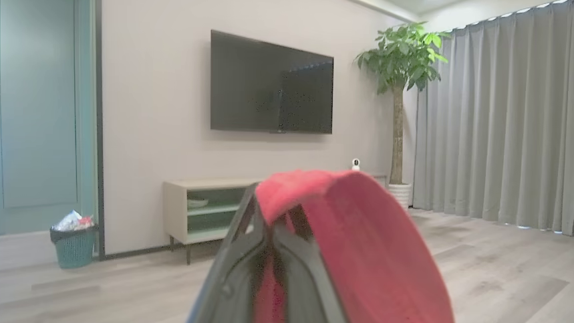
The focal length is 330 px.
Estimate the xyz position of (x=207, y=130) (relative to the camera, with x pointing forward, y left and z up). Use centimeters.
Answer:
(246.7, 60.2, 23.2)

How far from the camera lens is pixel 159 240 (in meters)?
2.281

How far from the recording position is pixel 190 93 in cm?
237.8

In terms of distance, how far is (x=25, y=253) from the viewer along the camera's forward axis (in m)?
2.146

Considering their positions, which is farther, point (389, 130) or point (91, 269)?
point (389, 130)

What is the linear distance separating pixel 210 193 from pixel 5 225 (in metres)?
1.908

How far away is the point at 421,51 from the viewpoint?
10.860 ft

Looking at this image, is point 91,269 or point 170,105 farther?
point 170,105

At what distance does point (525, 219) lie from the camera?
10.429 ft

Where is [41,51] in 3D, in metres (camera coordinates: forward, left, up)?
(2.615, 2.052, 0.921)

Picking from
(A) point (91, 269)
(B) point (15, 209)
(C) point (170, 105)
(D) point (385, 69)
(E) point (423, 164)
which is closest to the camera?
(A) point (91, 269)

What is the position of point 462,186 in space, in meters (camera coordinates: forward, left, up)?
(3.672, -1.898, -0.271)

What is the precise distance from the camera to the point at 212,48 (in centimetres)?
237.7

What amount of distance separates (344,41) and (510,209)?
2314 mm

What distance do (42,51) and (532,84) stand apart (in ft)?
14.368

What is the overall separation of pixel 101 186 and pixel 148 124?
1.676 feet

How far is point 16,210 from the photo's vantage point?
259.9 cm

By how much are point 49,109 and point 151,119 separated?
1.182 meters

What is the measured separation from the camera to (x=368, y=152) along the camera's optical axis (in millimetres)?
3546

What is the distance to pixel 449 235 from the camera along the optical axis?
2.867m

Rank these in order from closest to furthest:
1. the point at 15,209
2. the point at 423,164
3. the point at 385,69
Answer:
the point at 15,209 < the point at 385,69 < the point at 423,164

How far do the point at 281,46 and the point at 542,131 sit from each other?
2.506 m

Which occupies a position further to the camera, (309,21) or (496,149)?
(496,149)
